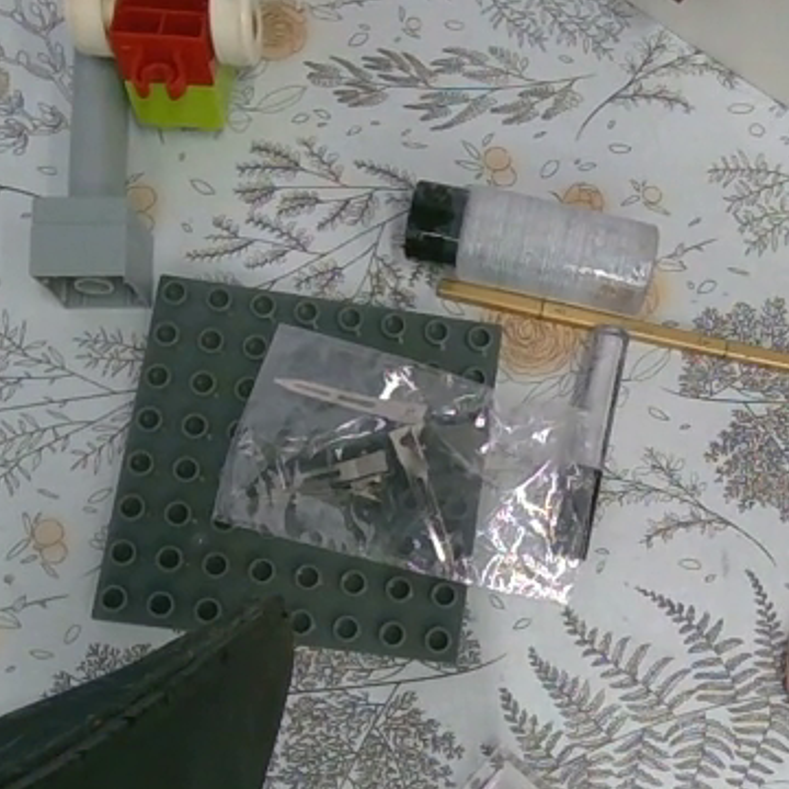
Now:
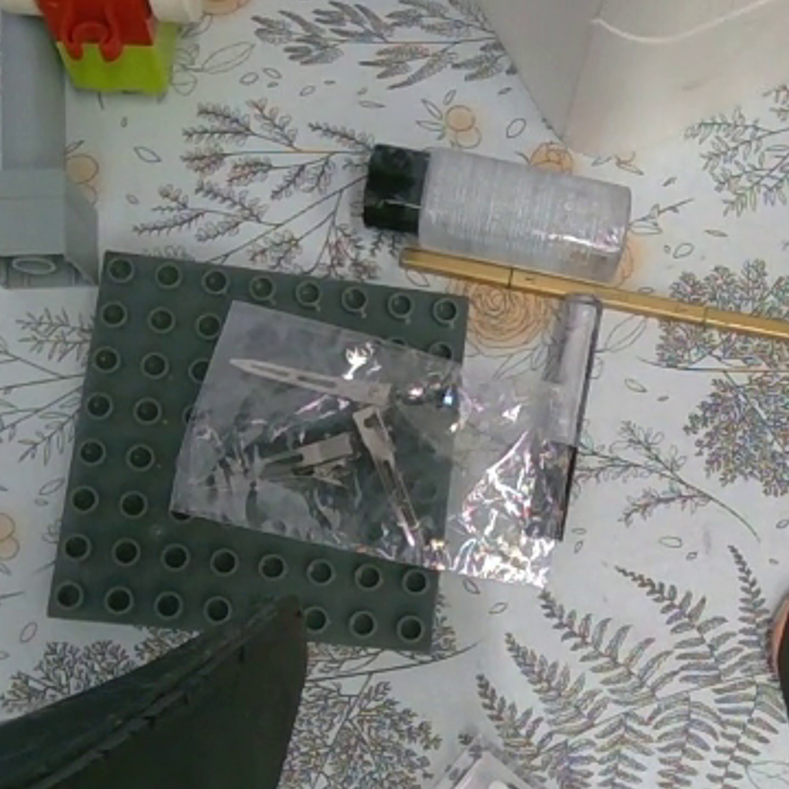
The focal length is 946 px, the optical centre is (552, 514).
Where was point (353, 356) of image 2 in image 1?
[391, 378]
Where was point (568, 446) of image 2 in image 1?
[593, 469]
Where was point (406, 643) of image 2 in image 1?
[433, 654]
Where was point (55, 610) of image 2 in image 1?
[100, 612]
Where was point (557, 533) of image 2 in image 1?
[581, 553]
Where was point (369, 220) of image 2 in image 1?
[409, 251]
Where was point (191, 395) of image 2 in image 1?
[236, 411]
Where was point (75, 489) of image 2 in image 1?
[123, 498]
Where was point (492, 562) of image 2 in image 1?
[517, 578]
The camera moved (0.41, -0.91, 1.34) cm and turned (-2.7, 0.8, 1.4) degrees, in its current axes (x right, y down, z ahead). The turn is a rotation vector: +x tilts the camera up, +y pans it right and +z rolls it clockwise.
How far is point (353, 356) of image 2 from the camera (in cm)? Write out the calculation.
Match in image 1: (391, 378)
Lens distortion: small
Without the rotation = (391, 378) rotated by (2.7, -0.8, -1.4) degrees = (372, 336)
Shift in y = 336 - 356 = -20 px
Pixels from centre = 336 - 514 = -178 px
Depth = (focal length * move down - pixels from centre * move ahead) / shift = (946 * (-0.91) - (-178) * 1.34) / (-20) = (-860.86 - (-238.52)) / (-20) = -622.34 / (-20) = 31.1 cm
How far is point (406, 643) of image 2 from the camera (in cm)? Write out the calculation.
Match in image 1: (433, 654)
Lens distortion: small
Without the rotation = (433, 654) rotated by (2.7, -0.8, -1.4) degrees = (423, 612)
Shift in y = 612 - 643 = -31 px
Pixels from centre = 612 - 514 = 98 px
Depth = (focal length * move down - pixels from centre * move ahead) / shift = (946 * (-0.91) - 98 * 1.34) / (-31) = (-860.86 - 131.32) / (-31) = -992.18 / (-31) = 32.0 cm
